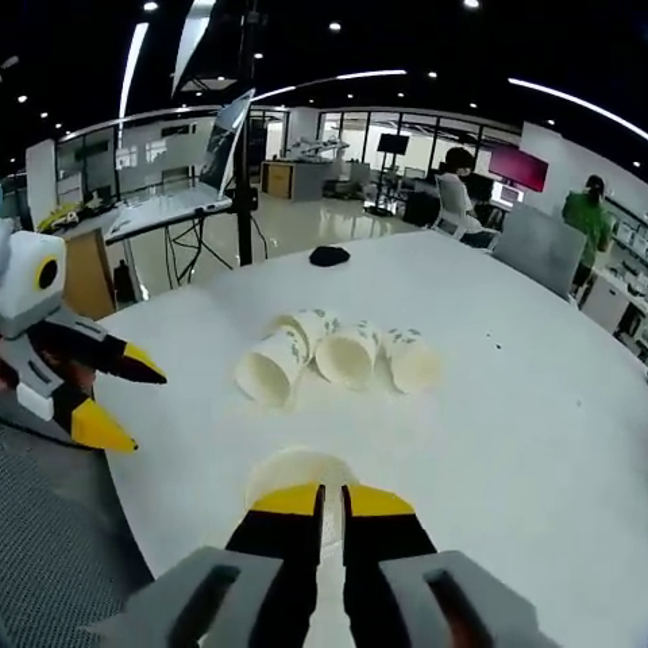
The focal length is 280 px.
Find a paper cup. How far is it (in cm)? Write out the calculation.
Location: (346, 354)
Edges: (339, 382), (353, 326)
Size in the image = sqrt((353 - 339)^2 + (382 - 326)^2) = 58 px
Real size ≈ 7.5 cm
Depth = focal length * real size / size in the image = 280 * 7.5 / 58 = 36.2 cm
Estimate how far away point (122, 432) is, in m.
0.143
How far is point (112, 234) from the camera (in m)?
0.388
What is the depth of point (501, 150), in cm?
173.7
